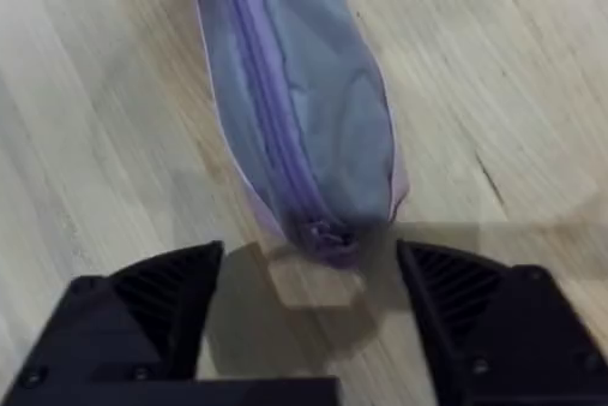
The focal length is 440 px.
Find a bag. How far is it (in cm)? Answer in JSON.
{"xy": [299, 94], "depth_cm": 17.2}
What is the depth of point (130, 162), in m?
0.27
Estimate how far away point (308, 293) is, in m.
0.25
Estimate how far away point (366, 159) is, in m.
0.19
